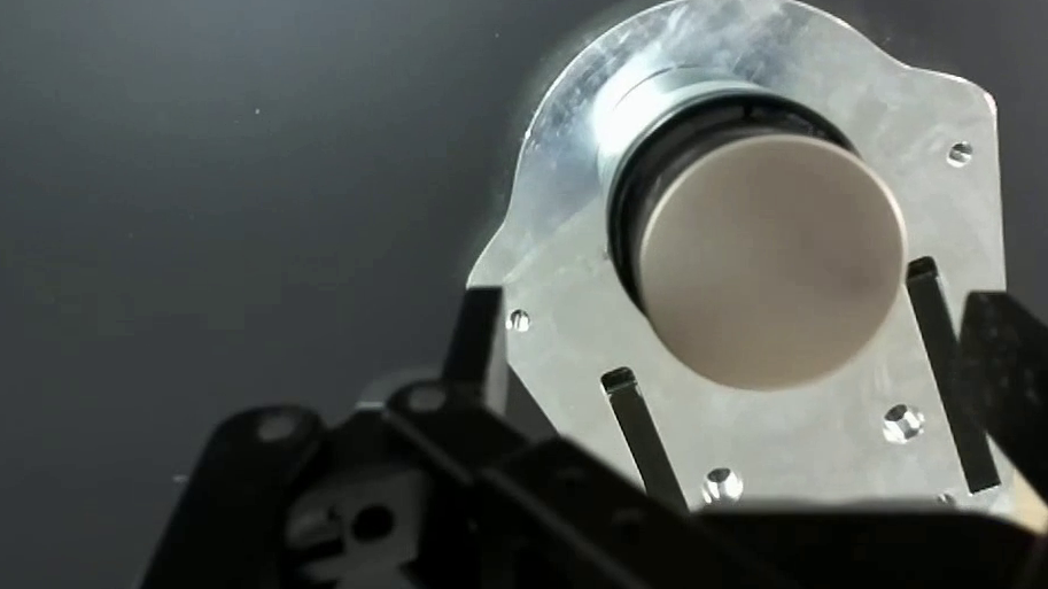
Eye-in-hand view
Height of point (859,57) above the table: 2 cm
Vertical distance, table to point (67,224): 0 cm
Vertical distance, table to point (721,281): 14 cm
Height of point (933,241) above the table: 2 cm
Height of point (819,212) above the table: 14 cm
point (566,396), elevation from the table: 2 cm
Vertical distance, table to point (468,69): 0 cm
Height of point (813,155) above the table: 14 cm
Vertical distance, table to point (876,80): 2 cm
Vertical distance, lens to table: 29 cm
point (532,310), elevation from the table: 2 cm
